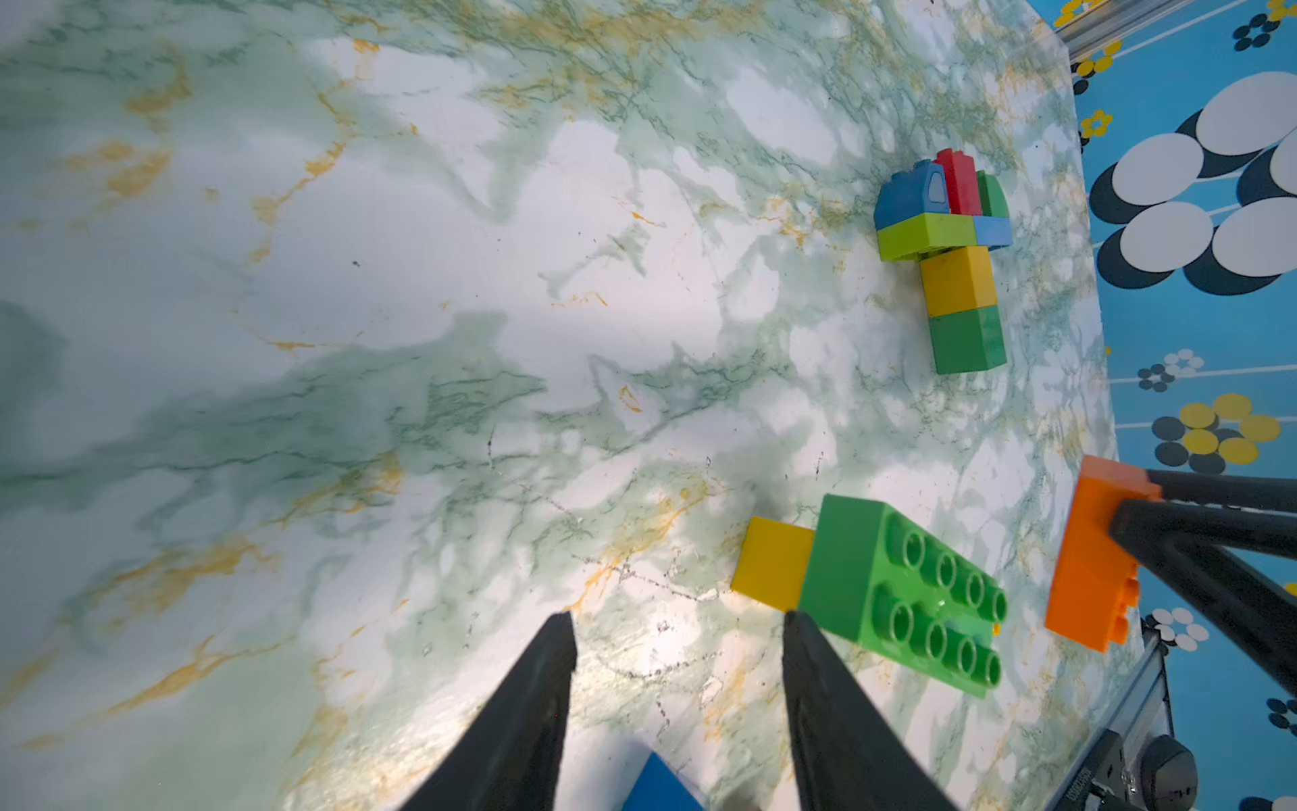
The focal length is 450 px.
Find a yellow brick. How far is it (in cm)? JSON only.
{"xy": [777, 545], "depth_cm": 19.7}
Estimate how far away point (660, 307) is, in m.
0.20
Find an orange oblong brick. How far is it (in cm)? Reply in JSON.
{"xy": [1096, 572], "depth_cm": 17.3}
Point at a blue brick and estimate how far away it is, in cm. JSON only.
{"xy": [993, 226], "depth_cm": 31.9}
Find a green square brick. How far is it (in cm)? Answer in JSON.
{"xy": [894, 593], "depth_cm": 11.4}
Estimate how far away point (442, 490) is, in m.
0.14
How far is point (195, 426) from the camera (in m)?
0.11
